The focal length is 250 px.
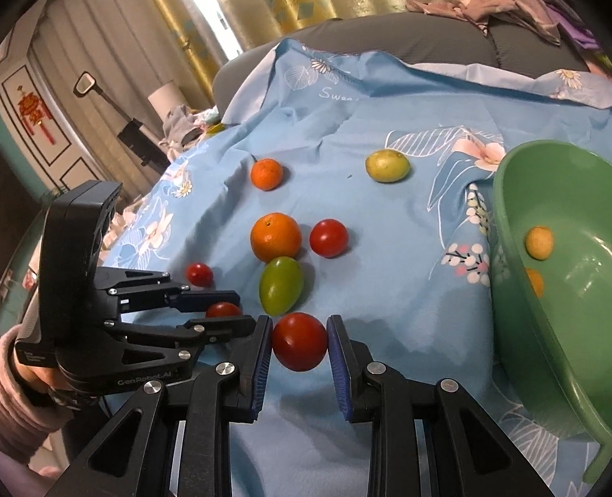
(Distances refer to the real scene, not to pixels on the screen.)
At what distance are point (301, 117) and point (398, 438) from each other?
0.48 m

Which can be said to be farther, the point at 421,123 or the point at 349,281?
the point at 421,123

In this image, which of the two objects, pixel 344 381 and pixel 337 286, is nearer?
pixel 344 381

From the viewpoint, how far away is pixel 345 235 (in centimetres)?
19.7

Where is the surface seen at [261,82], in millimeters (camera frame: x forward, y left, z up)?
(519, 109, 427)

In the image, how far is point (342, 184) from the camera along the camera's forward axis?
0.27 metres

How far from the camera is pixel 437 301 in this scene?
129 mm

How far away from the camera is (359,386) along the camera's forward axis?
2.79 inches

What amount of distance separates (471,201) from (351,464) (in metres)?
0.19

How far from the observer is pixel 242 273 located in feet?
0.77

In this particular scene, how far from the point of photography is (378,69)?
389 mm

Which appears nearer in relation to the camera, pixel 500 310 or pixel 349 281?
pixel 500 310

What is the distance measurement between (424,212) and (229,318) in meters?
0.19

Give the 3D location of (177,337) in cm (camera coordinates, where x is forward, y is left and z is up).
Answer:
(12.9, 7.9, -5.4)

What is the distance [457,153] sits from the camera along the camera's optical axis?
0.19 meters

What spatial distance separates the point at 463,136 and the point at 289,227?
21.0 cm

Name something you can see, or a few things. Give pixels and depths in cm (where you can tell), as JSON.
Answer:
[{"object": "red knot ornament", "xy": [36, 113]}, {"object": "dark screen", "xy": [1, 208]}, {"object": "grey sofa", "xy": [440, 45]}, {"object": "light blue floral cloth", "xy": [380, 117], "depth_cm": 34.6}, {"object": "green bowl", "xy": [512, 304]}]

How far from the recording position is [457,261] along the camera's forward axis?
0.432 feet
